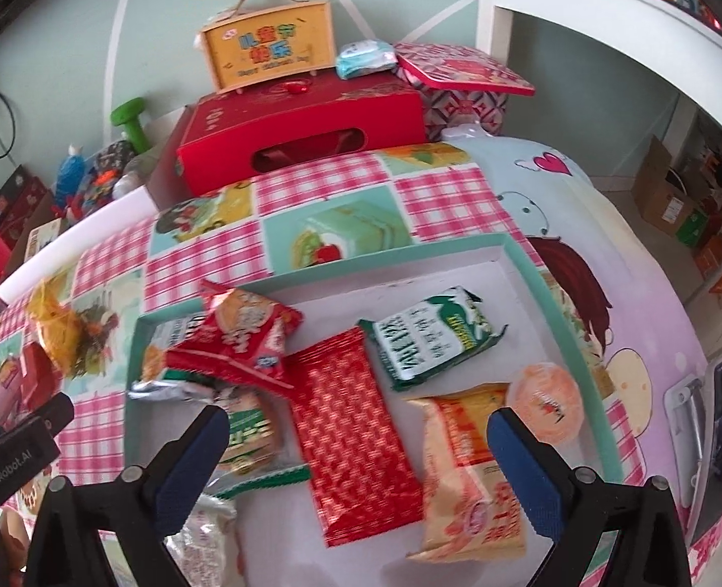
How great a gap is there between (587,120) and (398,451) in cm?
110.4

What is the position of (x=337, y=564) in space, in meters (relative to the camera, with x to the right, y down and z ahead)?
(-0.012, 0.148, 0.122)

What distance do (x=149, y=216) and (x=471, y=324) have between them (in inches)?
14.62

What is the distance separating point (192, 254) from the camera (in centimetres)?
25.2

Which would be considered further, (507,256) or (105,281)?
(105,281)

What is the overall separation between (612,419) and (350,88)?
0.48 meters

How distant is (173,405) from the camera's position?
181 millimetres

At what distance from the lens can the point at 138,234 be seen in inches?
10.81

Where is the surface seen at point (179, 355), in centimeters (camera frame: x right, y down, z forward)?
(-9.2, 3.0, 13.6)

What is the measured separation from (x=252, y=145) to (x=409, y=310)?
30.7 cm

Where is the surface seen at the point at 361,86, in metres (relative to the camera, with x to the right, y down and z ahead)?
(0.001, -0.300, 0.378)

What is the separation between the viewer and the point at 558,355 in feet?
0.56

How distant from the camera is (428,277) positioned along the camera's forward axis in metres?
0.22

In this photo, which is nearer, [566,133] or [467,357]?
[467,357]

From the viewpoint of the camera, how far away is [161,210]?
324mm

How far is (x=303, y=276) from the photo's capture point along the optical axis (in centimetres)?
20.6

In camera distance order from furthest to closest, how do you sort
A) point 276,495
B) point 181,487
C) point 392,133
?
point 392,133, point 276,495, point 181,487

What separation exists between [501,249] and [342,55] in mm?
411

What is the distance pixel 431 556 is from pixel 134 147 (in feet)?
2.32

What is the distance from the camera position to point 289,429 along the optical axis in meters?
0.17

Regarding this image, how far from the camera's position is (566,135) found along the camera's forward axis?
0.73 metres

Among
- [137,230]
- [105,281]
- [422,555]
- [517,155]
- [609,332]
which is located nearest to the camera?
[422,555]

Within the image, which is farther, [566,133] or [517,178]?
[566,133]
